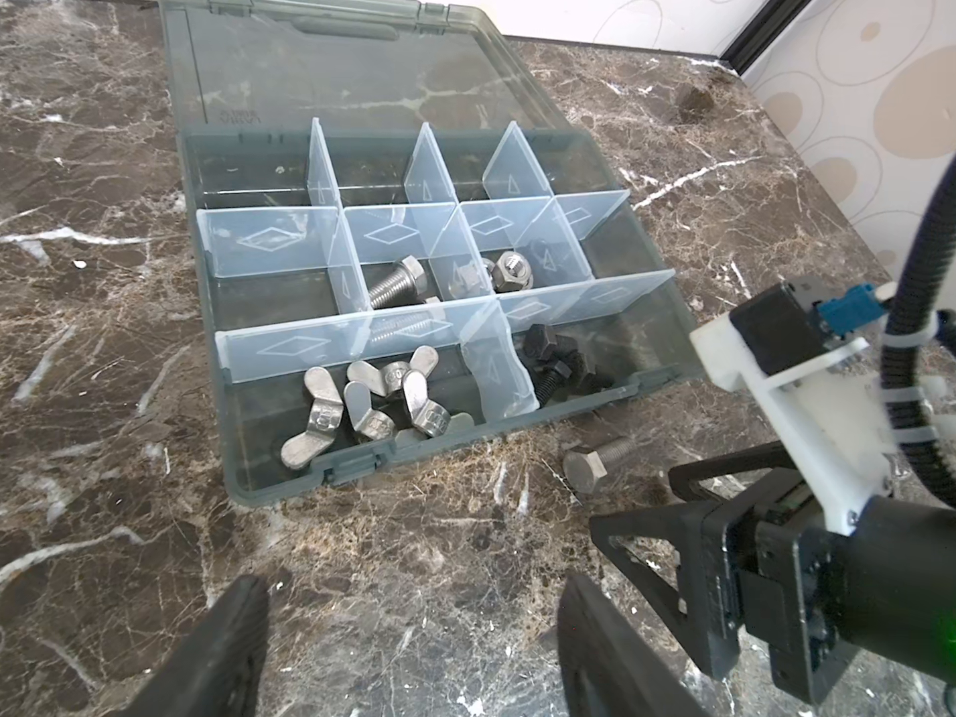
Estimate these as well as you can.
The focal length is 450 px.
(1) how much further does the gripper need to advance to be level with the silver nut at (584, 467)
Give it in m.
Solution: 0.144 meters.
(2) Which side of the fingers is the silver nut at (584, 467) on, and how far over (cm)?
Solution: Right by 10.2 centimeters.
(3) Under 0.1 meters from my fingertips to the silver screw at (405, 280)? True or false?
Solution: False.
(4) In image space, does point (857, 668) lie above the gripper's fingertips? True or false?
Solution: False.
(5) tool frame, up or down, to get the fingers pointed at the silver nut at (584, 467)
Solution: Down.
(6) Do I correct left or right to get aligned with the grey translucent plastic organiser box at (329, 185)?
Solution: Left.
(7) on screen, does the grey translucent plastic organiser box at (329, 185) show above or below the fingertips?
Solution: Above.
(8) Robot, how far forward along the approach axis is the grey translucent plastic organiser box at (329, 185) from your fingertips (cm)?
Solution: 20.2 centimeters.
